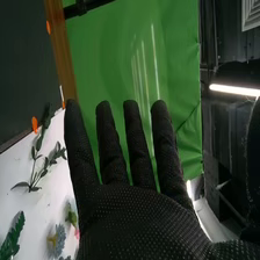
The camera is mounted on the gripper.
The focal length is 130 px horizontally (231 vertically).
Less than 4 in from the camera: is that where the leafy sprig near (36, 174) is? Yes or no? No.
Tell me the distance from the camera to the spot at (26, 85). Somewhere near 9.5 in.
Camera-to-spot at (52, 200) range? Roughly 10.8 in from the viewpoint.
Quick check: how far is the spot at (45, 53) from the leafy sprig near (36, 174)? Around 7.0 in.
Give me the depth of the spot at (45, 53). I'd estimate 12.7 in.
Is the distance from the camera to the spot at (23, 112) greater than the distance to the spot at (45, 120)? Yes or no? No.
Estimate the real-world distance between the spot at (52, 200) and the spot at (42, 174). Close to 1.6 in.
